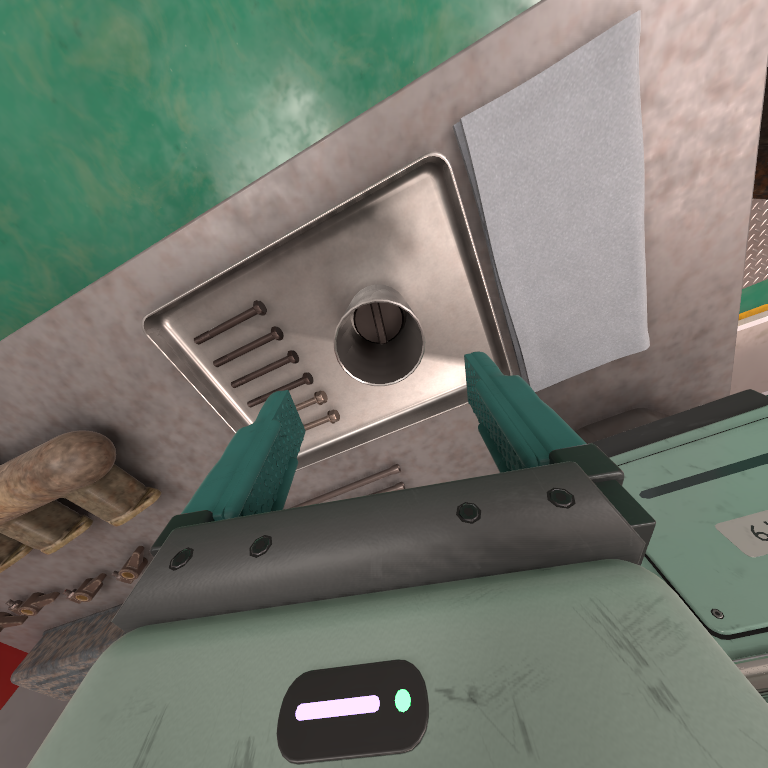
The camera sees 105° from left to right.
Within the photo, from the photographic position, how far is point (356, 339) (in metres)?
0.28

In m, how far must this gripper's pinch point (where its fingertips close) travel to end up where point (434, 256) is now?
0.17

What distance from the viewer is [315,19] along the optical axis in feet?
2.38

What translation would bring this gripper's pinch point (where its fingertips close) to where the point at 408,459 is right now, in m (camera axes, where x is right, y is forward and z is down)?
(0.035, 0.231, 0.094)

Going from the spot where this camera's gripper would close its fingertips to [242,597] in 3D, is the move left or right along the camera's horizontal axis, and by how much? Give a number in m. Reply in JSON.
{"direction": "left", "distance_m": 0.023}

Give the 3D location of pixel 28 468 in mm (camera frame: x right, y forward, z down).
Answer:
(-363, 297, 86)

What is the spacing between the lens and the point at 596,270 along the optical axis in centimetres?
26.9

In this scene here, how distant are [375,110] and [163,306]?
0.24m

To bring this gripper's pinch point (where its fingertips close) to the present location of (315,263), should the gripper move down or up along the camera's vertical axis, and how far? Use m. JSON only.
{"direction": "up", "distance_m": 0.116}

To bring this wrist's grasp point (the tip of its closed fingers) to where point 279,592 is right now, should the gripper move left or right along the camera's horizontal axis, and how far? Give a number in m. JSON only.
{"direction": "left", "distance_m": 0.016}

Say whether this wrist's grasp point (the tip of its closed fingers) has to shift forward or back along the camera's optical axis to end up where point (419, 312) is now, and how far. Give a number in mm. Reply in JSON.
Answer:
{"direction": "forward", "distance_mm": 136}

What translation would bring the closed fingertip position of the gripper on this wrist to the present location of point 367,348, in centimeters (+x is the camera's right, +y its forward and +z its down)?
(-1.4, 13.0, -4.0)

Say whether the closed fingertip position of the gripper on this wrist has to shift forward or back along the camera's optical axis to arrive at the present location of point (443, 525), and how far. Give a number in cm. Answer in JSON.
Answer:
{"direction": "back", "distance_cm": 9.7}

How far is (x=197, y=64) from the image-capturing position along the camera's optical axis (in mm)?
756

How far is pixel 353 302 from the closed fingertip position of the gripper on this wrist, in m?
0.10

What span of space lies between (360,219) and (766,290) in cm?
166.3

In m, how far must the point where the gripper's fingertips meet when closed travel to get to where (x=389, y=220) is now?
0.18

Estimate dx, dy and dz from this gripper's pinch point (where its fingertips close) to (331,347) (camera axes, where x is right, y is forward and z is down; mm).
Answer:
(-53, 151, -44)

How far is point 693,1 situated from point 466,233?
7.94 inches

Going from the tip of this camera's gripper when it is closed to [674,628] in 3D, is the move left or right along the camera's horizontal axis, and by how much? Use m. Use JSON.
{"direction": "right", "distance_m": 0.039}
